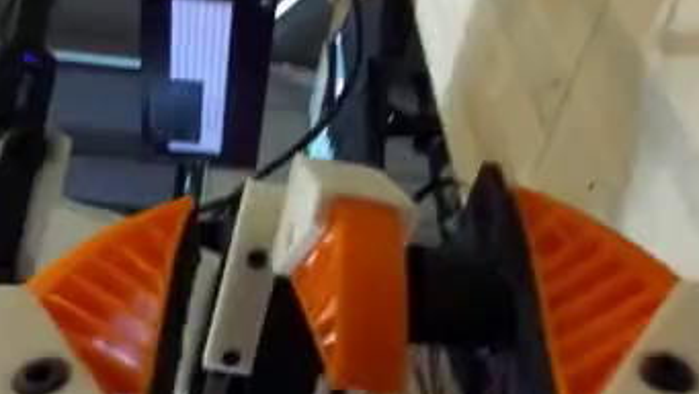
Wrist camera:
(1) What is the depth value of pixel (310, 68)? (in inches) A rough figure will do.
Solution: 90 in.
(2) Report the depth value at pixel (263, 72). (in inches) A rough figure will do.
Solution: 82 in.
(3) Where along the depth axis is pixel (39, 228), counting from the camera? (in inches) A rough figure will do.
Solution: 13 in.
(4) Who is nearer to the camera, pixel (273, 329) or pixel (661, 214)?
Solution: Pixel (273, 329).
